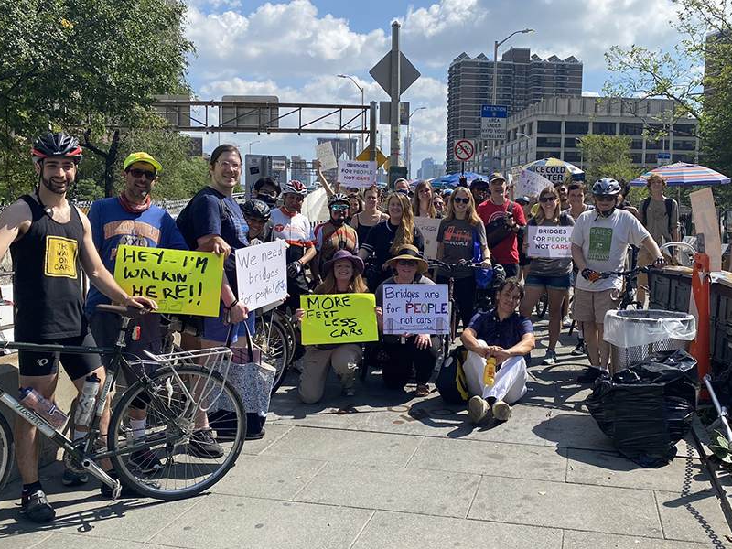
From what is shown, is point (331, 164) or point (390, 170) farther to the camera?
point (390, 170)

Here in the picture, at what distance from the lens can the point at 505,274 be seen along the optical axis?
842 centimetres

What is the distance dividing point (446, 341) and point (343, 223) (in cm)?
166

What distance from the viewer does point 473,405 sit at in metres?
5.78

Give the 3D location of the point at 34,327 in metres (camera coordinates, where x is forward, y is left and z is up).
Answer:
(4.15, 1.86, -0.30)

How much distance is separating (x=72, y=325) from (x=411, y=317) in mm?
3226

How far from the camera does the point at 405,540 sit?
3.86 meters

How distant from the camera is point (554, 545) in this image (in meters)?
3.77

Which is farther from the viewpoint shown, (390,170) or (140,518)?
(390,170)

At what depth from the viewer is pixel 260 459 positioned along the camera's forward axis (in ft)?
16.9

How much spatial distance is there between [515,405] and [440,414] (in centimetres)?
74

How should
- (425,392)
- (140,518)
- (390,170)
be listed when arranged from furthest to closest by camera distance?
(390,170) → (425,392) → (140,518)

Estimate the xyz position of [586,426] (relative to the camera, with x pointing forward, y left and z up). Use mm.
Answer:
(5826, -1811, -1254)

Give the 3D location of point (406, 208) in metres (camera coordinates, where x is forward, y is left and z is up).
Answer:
(7.48, -0.43, 0.69)

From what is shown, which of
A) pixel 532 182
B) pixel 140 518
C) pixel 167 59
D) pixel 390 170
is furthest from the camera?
pixel 167 59

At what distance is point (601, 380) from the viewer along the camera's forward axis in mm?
5404

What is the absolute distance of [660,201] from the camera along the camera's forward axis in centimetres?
1035

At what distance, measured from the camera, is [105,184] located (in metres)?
33.1

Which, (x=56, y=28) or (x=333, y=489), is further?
(x=56, y=28)

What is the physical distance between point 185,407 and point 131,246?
1096mm

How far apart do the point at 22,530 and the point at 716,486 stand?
4.19 m

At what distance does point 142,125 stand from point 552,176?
1618 cm

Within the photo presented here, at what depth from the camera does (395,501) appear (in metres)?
4.36
